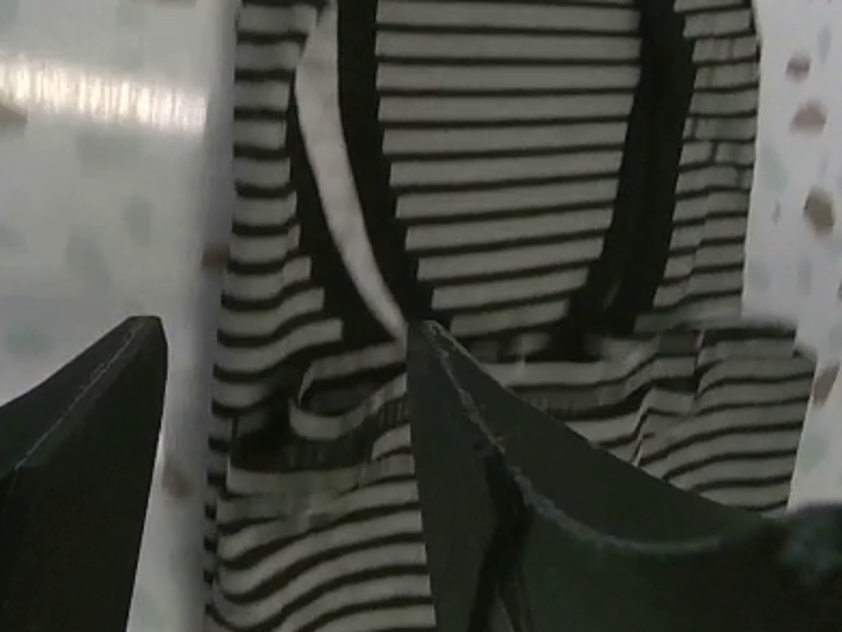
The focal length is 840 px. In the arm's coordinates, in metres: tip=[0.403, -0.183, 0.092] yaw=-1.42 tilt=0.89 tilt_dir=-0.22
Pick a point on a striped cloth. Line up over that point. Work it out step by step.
Striped cloth: at (495, 117)
Going straight down, the gripper lands at: (172, 282)
Offset right in the image ≈ 0.100 m
Offset up in the image ≈ 0.046 m
Image right, in the arm's axes = (cos(yaw), sin(yaw)) = (cos(-1.42), sin(-1.42)) = (0.150, -0.989)
Image up, in the arm's axes = (-sin(yaw), cos(yaw)) = (0.989, 0.150)
Move = offset right × image right + offset up × image up = 0.100 × (0.150, -0.989) + 0.046 × (0.989, 0.150) = (0.060, -0.092) m
New position = tip + move = (0.403, -0.183) + (0.060, -0.092) = (0.463, -0.275) m
Distance to move = √(0.060² + (-0.092)²) = 0.110 m
Already lined up (within 0.02 m)? 0.110 ≥ 0.02, so no
